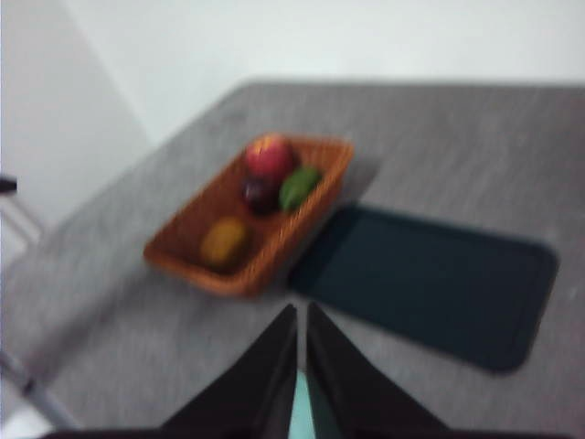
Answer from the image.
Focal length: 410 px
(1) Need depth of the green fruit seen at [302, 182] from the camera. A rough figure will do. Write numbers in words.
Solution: Five hundred fifty-seven millimetres
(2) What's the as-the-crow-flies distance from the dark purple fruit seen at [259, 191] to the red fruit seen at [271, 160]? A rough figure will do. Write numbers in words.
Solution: Sixty-four millimetres
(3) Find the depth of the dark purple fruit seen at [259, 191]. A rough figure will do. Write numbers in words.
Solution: Five hundred sixty-six millimetres
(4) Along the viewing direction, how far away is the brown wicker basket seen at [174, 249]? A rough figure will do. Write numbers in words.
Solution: Five hundred sixty-nine millimetres
